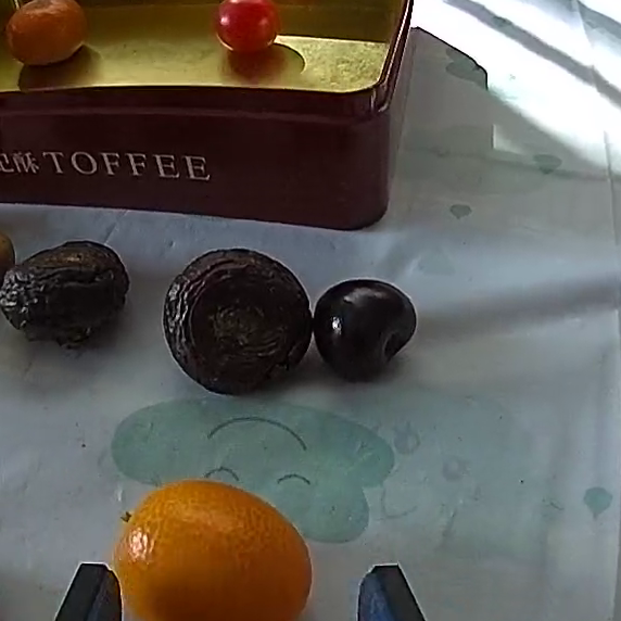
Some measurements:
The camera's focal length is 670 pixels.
Is it correct to say that the dark fruit at (238, 324) sits nearer to the camera than the red tomato at (243, 14)? Answer: yes
With scissors working down from the picture's top, which of the dark fruit at (238, 324) or the red tomato at (243, 14) do they reach first? Answer: the red tomato
Going from the top of the image toward the bottom, which do you get to later: the red tomato at (243, 14) or the dark fruit at (238, 324)? Answer: the dark fruit
